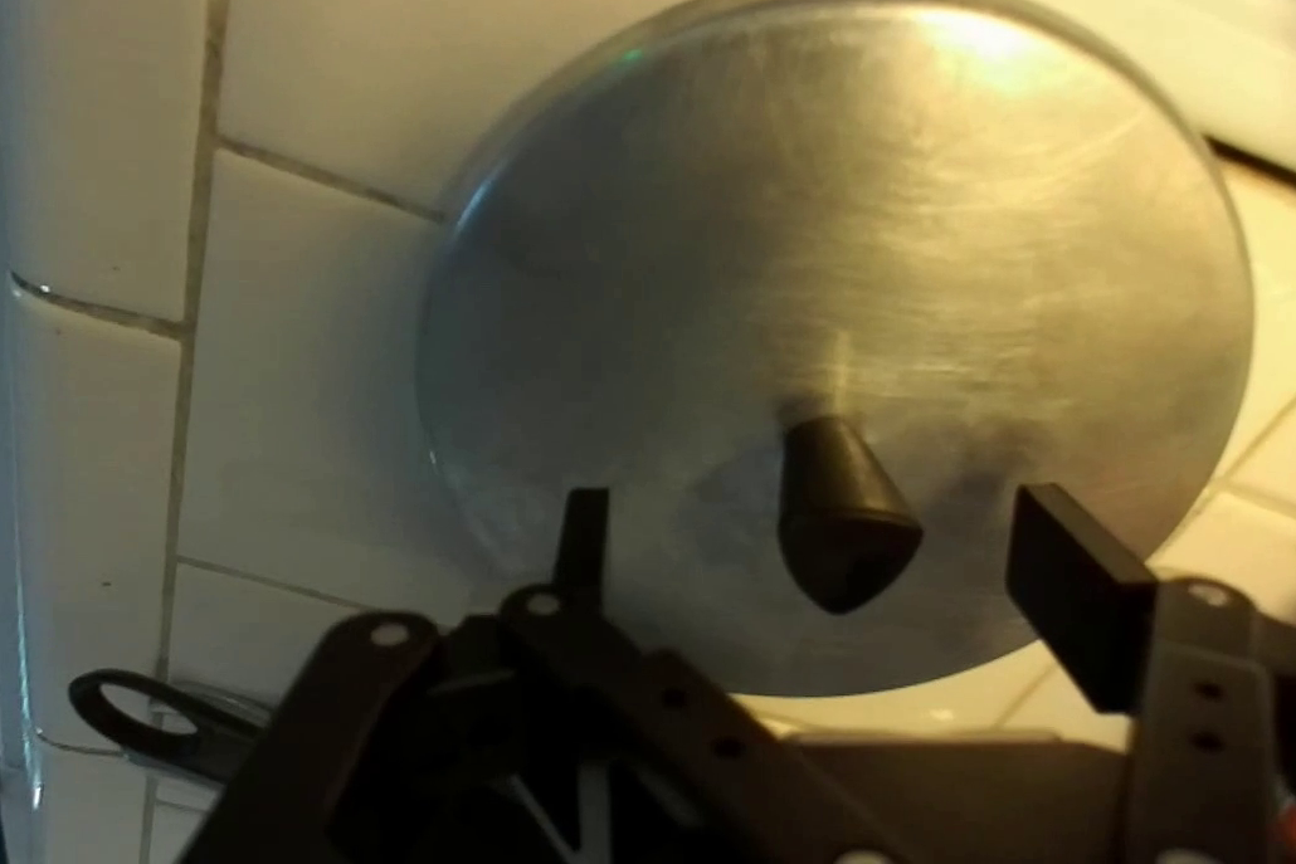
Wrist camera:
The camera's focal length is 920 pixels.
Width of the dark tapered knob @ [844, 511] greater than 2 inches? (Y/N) N.
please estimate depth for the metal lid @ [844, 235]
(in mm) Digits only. 146
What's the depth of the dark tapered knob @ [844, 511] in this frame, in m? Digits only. 0.135
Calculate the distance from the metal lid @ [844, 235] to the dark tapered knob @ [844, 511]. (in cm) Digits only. 4.4
